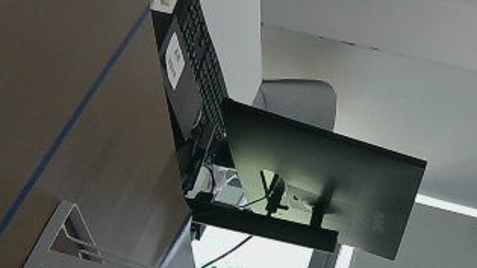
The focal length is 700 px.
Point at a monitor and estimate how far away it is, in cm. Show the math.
Location: (324, 188)
Edges: (233, 165), (407, 219)
Span in pixels = √((407 − 233)² + (219 − 165)²) = 182 px
Physical span ≈ 31.2 cm
Distance from the camera = focal length × physical span ÷ span in pixels = 700 × 31.2 ÷ 182 = 120.0 cm
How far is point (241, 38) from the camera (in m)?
1.548
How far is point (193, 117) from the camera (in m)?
1.145
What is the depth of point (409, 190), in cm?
108.4
